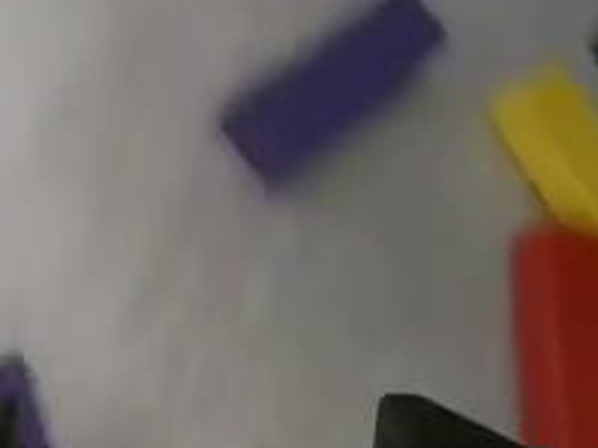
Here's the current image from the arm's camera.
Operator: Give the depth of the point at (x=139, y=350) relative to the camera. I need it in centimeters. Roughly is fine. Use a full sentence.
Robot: The point at (x=139, y=350) appears at a camera distance of 24cm.
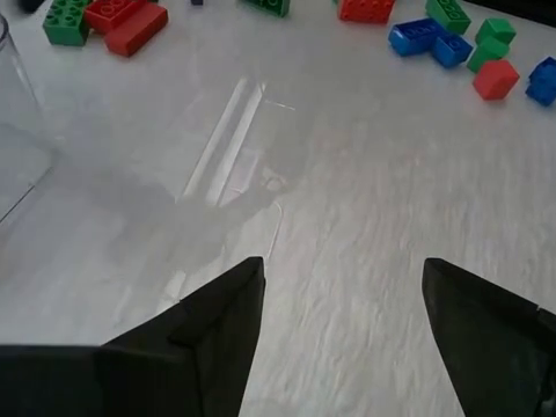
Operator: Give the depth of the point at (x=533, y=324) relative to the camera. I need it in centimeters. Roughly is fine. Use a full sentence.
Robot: The point at (x=533, y=324) appears at a camera distance of 6cm.
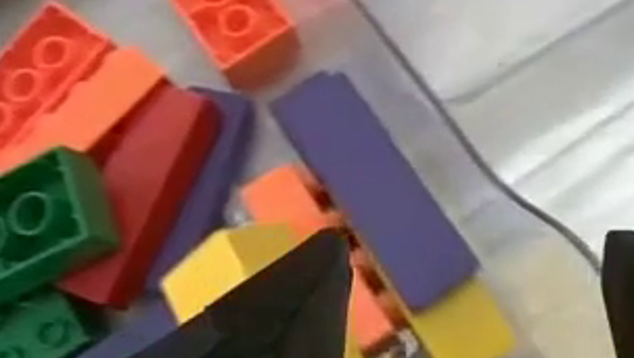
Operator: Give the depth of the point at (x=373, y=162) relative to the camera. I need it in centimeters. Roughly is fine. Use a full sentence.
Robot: The point at (x=373, y=162) appears at a camera distance of 22cm.
